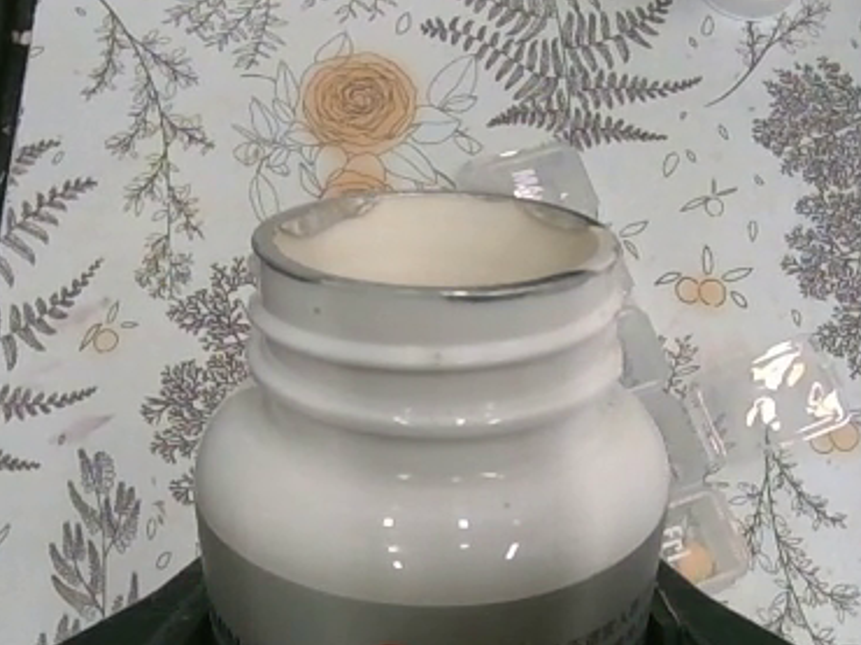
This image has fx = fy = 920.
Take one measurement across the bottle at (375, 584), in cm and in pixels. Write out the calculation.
True size: about 4.4 cm
Endpoints: (208, 584), (652, 584)
Apparent size = 652 - 208 = 444 px
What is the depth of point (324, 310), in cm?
7.5
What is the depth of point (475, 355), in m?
0.073
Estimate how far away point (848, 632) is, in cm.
26.8
